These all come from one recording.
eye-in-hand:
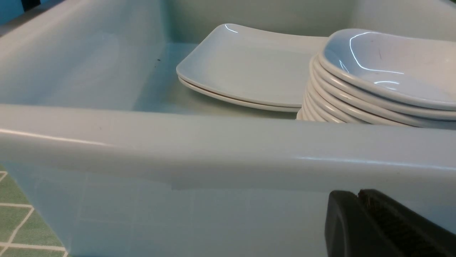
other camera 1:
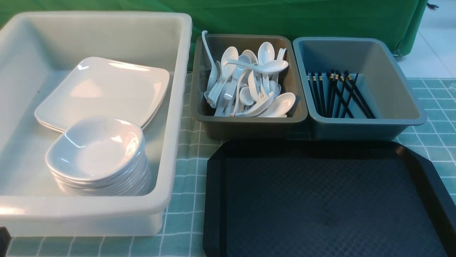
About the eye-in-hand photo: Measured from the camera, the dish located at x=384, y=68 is ten inches away.
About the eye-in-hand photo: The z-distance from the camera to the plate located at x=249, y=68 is nineteen inches.
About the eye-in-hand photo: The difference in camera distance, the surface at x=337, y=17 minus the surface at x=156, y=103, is five inches.
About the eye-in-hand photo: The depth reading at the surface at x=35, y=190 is seven inches.
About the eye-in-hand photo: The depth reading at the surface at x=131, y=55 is sixteen inches.
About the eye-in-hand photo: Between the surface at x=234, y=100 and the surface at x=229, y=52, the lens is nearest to the surface at x=234, y=100.
